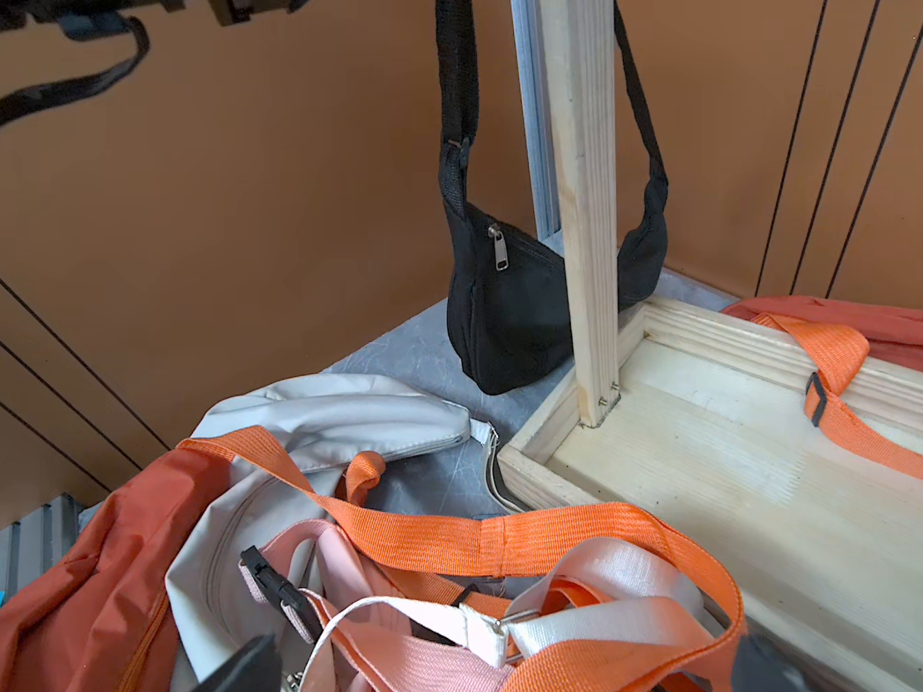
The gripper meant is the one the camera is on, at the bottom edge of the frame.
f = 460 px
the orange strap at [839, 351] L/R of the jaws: right
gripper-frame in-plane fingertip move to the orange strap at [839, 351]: 26.2 cm to the right / 4.5 cm down
